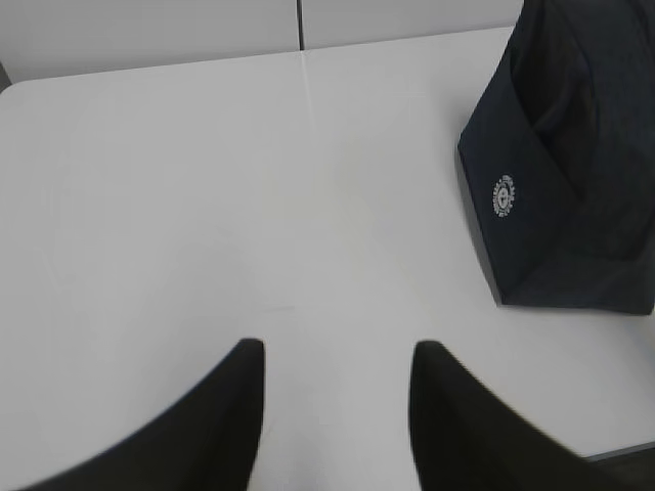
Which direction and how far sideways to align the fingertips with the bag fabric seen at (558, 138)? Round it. 16 centimetres right.
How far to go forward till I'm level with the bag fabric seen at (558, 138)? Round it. Roughly 26 centimetres.
